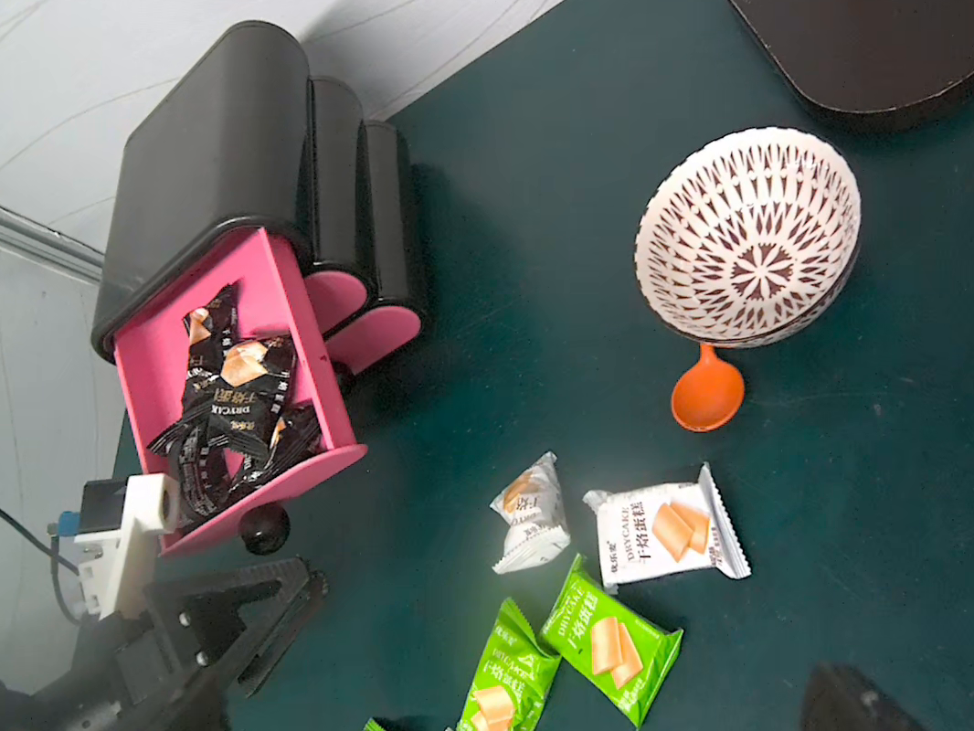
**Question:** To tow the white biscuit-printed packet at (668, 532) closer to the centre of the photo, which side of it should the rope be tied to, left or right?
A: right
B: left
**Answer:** B

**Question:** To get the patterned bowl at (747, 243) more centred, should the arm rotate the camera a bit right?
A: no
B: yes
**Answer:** B

